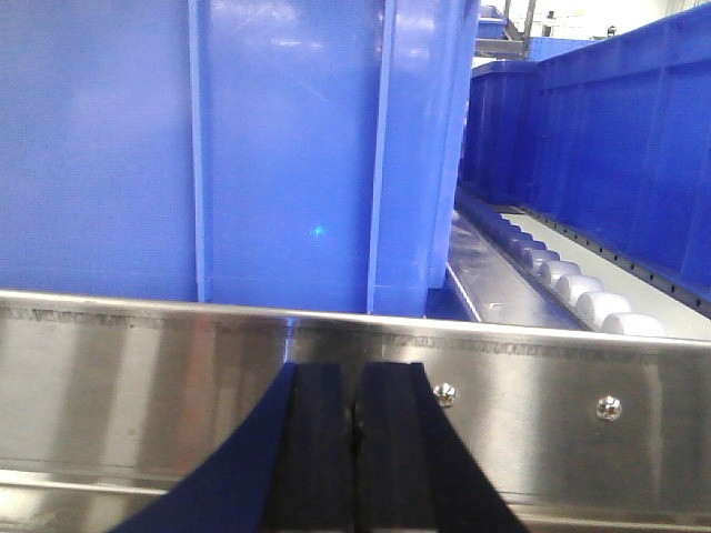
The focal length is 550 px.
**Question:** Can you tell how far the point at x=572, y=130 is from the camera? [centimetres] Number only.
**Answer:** 47

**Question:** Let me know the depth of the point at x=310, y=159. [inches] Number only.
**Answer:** 8

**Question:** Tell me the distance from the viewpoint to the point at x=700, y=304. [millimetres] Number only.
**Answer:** 263

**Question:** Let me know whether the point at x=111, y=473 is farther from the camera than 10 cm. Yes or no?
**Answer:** yes

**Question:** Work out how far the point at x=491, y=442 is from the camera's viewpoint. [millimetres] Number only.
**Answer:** 209

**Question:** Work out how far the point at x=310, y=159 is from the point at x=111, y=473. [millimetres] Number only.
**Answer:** 146

